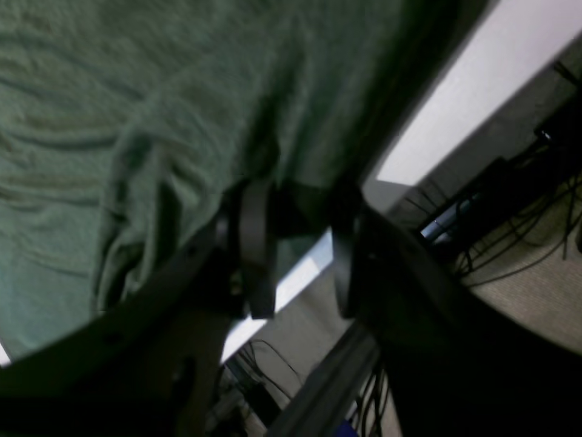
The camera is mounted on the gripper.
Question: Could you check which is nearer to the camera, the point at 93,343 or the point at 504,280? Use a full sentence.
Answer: Depth-wise, of the point at 93,343 and the point at 504,280, the nearer is the point at 93,343.

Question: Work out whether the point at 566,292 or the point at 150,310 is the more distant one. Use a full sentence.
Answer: Of the point at 566,292 and the point at 150,310, the one farther from the camera is the point at 566,292.

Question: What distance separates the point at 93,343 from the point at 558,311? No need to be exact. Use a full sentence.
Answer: The estimated distance from the point at 558,311 to the point at 93,343 is 36 inches.

